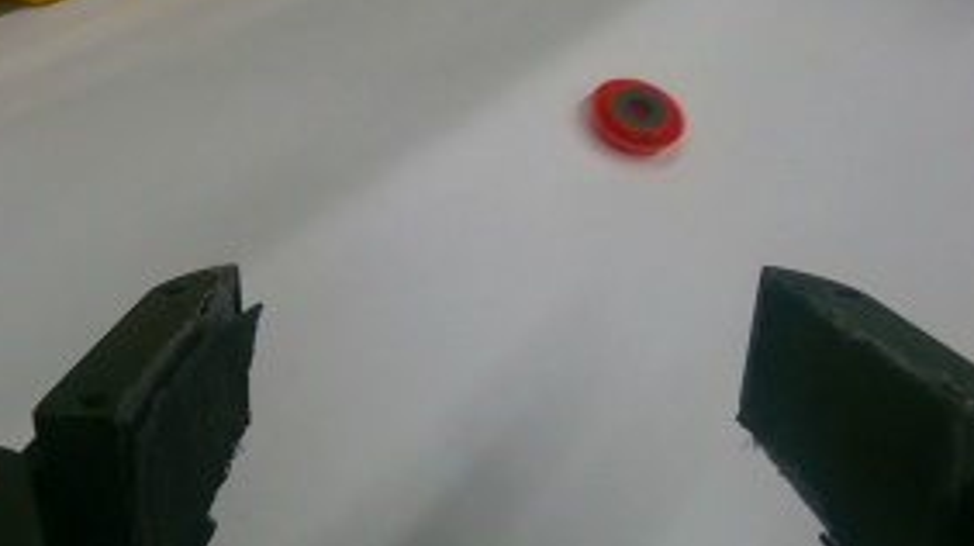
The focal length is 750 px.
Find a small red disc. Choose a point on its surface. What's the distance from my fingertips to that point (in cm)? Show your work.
Where the fingertips would meet: at (495, 316), depth ≈ 11.4 cm
Small red disc: at (637, 112), depth ≈ 22.9 cm
Ahead = object depth − fingertip depth = 22.9 − 11.4 = 11.5 cm
Right of the fingertips ≈ 5.3 cm
Down from the fingertips ≈ -5.5 cm
Total distance = √(ahead² + right² + down²) = √(11.5² + 5.3² + (-5.5)²) = 13.8 cm
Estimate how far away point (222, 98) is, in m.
0.220
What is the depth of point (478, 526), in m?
0.161
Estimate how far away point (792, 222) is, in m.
0.222
